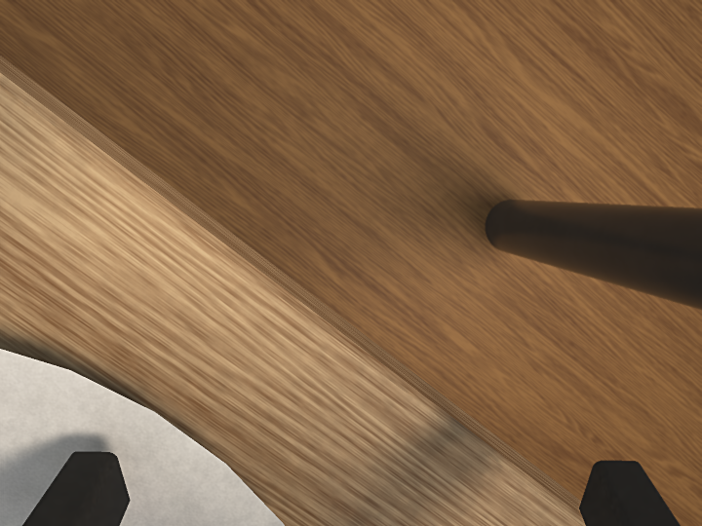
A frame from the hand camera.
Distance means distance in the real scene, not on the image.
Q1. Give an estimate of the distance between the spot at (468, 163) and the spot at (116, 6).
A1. 23.4 inches

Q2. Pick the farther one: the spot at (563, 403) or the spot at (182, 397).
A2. The spot at (563, 403)

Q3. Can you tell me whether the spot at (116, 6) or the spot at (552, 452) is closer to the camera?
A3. The spot at (116, 6)

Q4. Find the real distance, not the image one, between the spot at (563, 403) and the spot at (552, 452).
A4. 3.6 inches

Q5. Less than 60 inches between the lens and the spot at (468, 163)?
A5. Yes

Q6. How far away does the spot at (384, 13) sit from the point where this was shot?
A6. 34.8 inches

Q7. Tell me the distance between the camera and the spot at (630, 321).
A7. 39.2 inches

